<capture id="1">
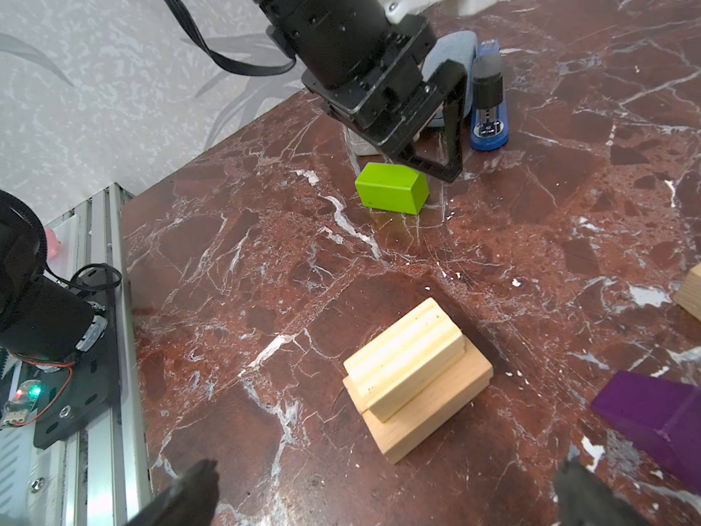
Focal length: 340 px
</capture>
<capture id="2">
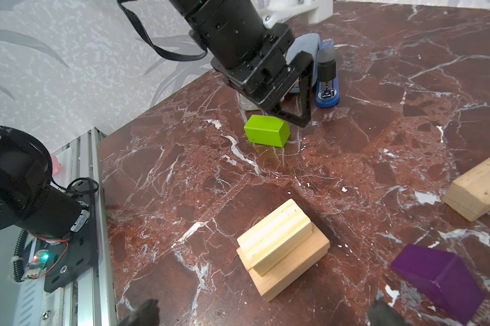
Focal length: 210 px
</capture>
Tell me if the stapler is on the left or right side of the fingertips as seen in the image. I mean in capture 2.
right
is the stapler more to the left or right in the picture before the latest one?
right
